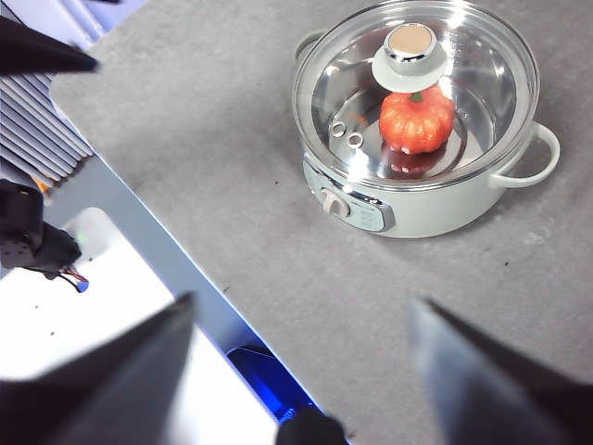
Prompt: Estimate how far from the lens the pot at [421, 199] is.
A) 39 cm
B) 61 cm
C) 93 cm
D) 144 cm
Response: A)

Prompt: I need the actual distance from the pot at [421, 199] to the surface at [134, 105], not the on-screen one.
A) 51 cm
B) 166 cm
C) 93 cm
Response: A)

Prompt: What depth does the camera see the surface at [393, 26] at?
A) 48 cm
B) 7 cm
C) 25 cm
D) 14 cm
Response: A)

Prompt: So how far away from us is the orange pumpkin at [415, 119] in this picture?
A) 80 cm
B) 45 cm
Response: B)

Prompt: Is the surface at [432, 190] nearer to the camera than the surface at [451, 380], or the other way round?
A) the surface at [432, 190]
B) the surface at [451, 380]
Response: B)

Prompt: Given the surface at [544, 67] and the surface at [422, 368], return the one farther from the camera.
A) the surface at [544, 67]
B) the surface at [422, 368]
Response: A)

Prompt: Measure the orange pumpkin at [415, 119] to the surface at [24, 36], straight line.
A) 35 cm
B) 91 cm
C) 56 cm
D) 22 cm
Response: A)

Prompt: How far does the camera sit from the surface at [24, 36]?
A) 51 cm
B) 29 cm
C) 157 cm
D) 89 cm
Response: B)

